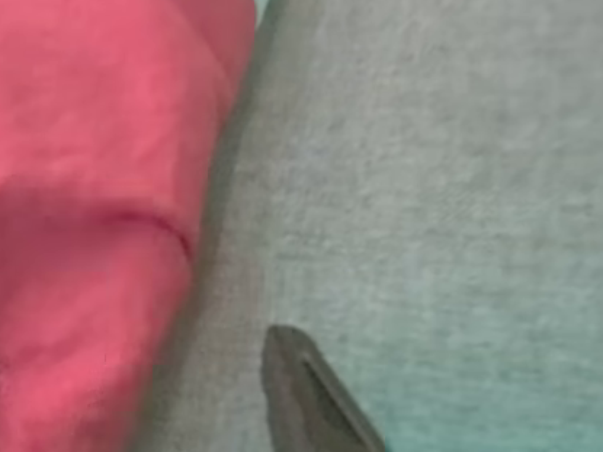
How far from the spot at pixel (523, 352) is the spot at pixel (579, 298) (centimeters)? 1.0 cm
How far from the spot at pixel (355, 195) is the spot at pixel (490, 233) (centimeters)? 2.0 cm
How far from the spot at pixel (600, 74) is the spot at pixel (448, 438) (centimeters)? 6.1 cm
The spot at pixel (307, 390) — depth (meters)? 0.094 m
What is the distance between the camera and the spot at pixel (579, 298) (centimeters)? 10.7 cm
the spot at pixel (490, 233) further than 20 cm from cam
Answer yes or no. no
